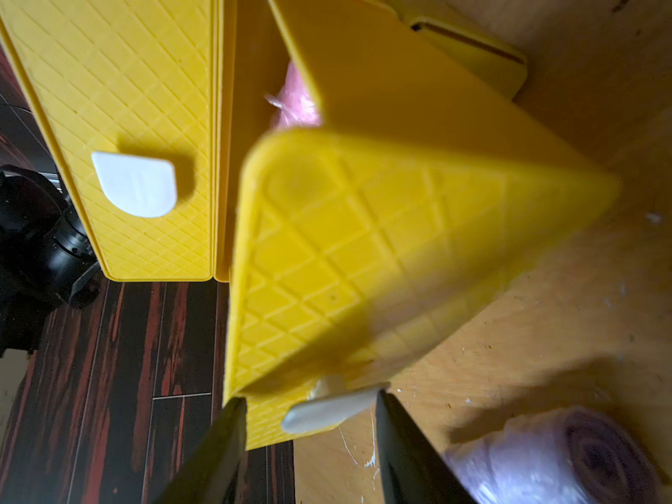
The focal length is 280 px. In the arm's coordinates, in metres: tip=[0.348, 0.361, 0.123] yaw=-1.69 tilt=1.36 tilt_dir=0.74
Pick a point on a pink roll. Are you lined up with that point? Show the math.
Pink roll: pixel (563, 455)
Going straight down, the gripper lands at: (555, 391)
Offset right in the picture ~ 0.020 m
Offset up in the picture ~ -0.013 m
Picture right, in the arm's axes = (cos(yaw), sin(yaw)) = (cos(-1.69), sin(-1.69)) = (-0.119, -0.993)
Picture up, in the arm's axes = (-sin(yaw), cos(yaw)) = (0.993, -0.119)
Move = offset right * picture right + offset up * picture up = 0.020 * (-0.119, -0.993) + (-0.013) * (0.993, -0.119) = (-0.015, -0.018) m
New position = tip + move = (0.348, 0.361) + (-0.015, -0.018) = (0.333, 0.343) m
Length of the move = sqrt((-0.015)**2 + (-0.018)**2) = 0.023 m
Lined up (within 0.02 m)? 0.023 >= 0.02, so no
